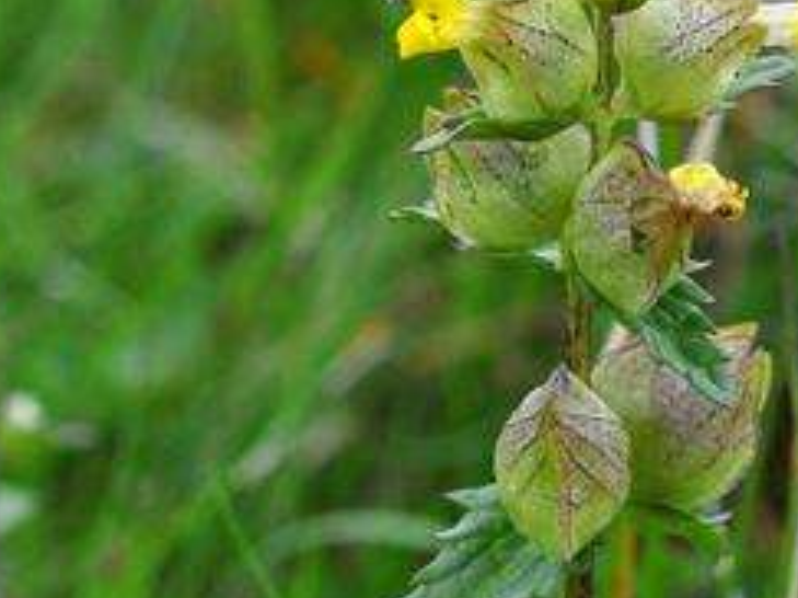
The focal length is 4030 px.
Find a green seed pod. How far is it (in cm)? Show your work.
Position in the image: (563, 464)
Opposite edges: (563, 366), (563, 560)
Size in the image = 560 - 366 = 194 px
Actual size ≈ 1.4 cm
Depth = focal length * actual size / size in the image = 4030 * 1.4 / 194 = 29.1 cm
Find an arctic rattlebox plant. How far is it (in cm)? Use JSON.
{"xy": [563, 501], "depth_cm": 28.9}
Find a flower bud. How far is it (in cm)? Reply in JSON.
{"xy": [500, 41], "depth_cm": 28.6}
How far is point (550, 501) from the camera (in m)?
0.29
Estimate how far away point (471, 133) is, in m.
0.29
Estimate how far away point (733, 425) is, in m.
0.30
